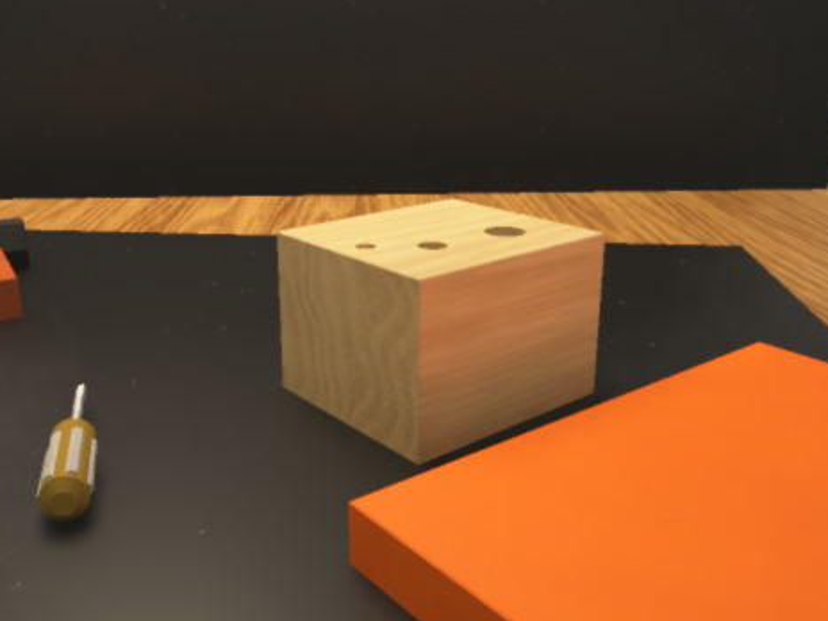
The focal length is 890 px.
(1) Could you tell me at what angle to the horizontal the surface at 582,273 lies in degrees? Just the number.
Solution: 90
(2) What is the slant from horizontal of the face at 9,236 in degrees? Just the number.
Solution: 60
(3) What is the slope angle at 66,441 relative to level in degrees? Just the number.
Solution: 7
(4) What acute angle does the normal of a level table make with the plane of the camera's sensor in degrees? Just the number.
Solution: 19
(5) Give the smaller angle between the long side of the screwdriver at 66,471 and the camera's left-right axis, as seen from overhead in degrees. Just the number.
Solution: 73
